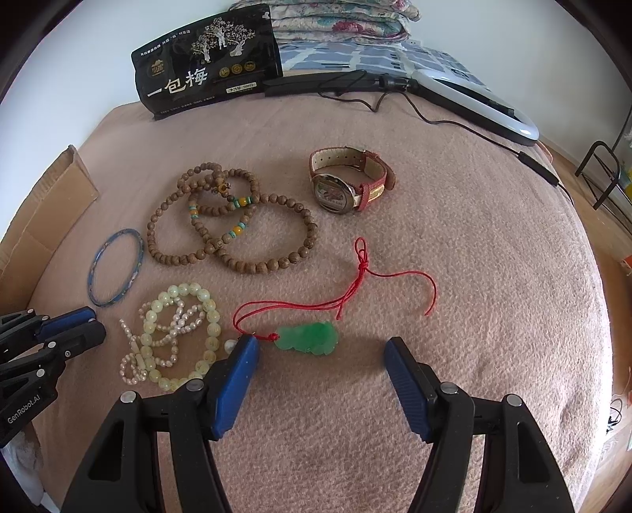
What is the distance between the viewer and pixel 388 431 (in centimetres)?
9.7

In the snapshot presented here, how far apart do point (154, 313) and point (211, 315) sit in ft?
0.132

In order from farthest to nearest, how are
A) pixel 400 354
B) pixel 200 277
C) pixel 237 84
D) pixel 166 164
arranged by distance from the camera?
pixel 237 84, pixel 166 164, pixel 200 277, pixel 400 354

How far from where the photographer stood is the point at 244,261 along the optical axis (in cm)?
14.3

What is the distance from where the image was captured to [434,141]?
207 mm

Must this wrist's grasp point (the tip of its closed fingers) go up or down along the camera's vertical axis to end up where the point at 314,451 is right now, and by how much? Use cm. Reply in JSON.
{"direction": "down", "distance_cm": 4.9}

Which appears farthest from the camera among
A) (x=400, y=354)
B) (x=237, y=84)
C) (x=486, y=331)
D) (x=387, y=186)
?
(x=237, y=84)

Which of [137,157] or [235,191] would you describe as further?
[137,157]

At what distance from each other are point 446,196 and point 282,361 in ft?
0.548

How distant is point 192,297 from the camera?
13.2 centimetres

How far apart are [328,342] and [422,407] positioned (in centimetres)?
5.9

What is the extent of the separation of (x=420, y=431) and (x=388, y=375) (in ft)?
0.152

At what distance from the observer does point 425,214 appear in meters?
0.157

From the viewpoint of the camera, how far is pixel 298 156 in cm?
19.1

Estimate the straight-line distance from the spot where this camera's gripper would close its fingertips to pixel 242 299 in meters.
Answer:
0.049

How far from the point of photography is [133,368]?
10.8cm

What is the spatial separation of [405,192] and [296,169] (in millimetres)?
87

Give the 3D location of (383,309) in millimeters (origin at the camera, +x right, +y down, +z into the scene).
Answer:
(35, 19, 126)

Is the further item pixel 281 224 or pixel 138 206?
pixel 138 206

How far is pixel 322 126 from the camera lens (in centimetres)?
21.7

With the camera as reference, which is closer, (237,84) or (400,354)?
(400,354)

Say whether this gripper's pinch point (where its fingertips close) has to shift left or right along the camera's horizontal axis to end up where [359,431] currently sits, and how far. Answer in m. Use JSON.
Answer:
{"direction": "right", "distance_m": 0.019}

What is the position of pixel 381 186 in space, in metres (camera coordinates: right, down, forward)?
(0.043, -0.059, 0.154)

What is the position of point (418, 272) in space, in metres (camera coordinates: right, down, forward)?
(0.059, -0.001, 0.134)

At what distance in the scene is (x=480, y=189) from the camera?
172mm

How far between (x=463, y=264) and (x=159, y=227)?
22.4 cm

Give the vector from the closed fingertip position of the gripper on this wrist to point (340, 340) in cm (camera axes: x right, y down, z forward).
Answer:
(1.0, -0.3, -1.0)
